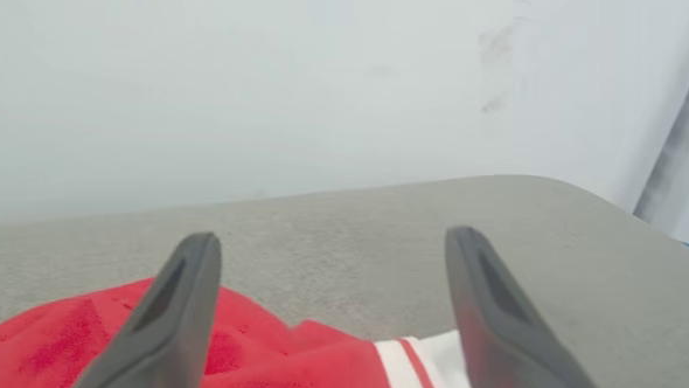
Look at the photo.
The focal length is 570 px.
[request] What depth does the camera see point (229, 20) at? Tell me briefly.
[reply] 57.5cm, roughly.
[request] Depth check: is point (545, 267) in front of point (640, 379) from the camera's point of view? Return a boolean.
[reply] False
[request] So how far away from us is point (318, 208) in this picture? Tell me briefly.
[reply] About 46.7cm from the camera.
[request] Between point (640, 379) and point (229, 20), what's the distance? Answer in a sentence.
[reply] I get 47.4cm.
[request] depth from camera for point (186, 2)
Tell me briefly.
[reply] Roughly 54.8cm.
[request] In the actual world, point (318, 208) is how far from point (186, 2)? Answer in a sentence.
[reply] That's roughly 24.6cm.
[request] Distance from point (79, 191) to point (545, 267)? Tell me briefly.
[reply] Roughly 45.1cm.
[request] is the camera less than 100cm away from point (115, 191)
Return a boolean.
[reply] True
